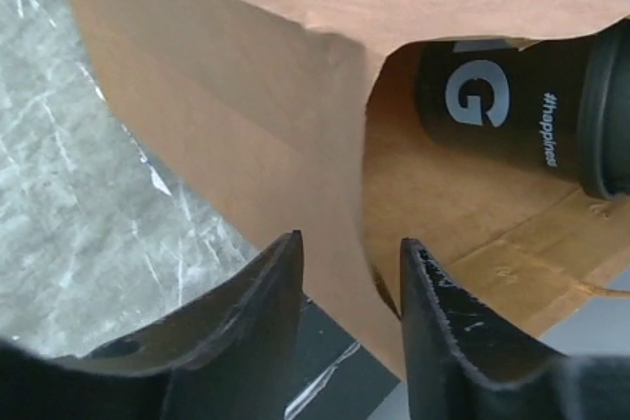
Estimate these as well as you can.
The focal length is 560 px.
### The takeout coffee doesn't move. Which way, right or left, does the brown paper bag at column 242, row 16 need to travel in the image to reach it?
Right

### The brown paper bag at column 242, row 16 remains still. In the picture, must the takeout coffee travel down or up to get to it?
Up

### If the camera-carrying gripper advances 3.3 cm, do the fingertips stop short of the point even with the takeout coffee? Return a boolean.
True

